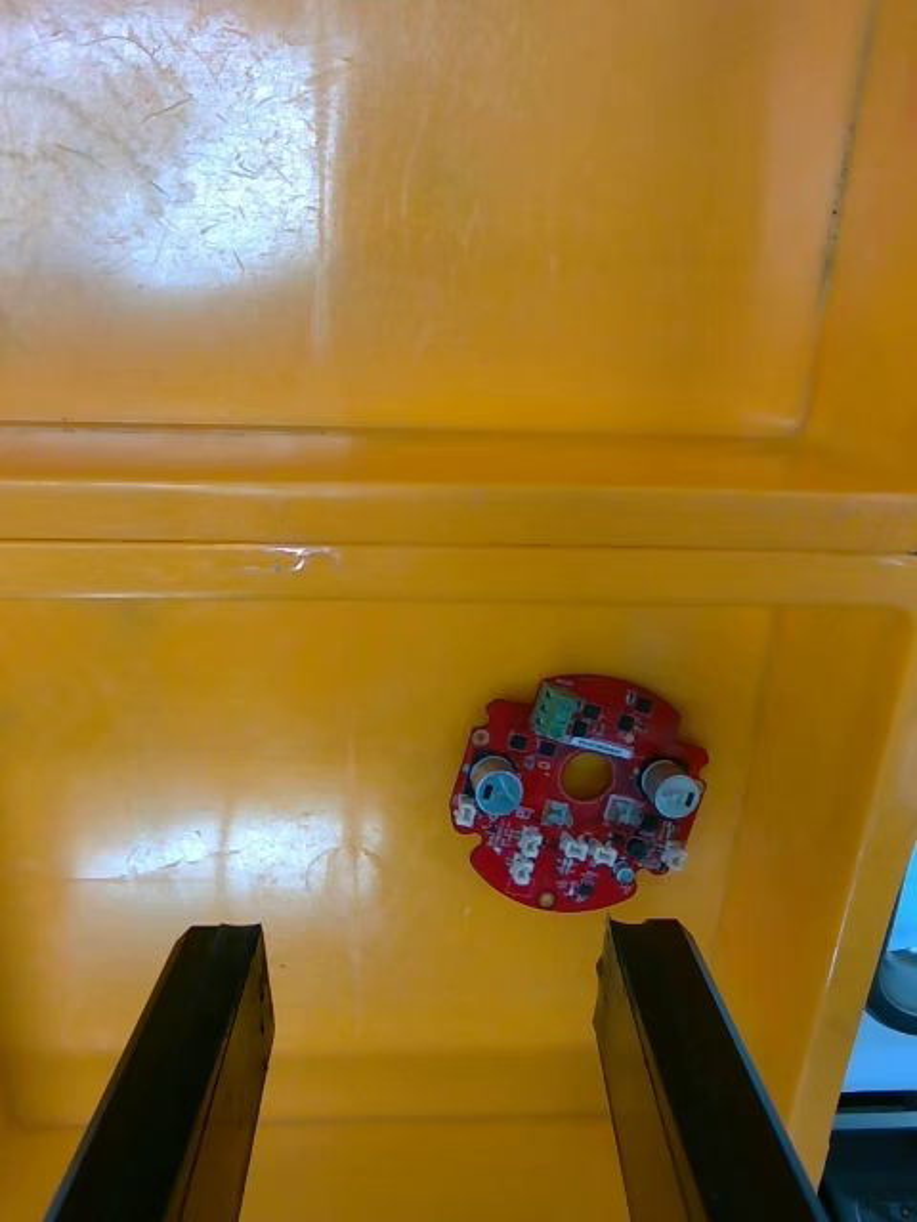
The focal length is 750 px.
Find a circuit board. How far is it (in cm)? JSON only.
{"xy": [516, 783], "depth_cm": 25.2}
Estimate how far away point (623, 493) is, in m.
0.180
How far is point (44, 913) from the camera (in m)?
0.290
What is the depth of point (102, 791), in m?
0.274
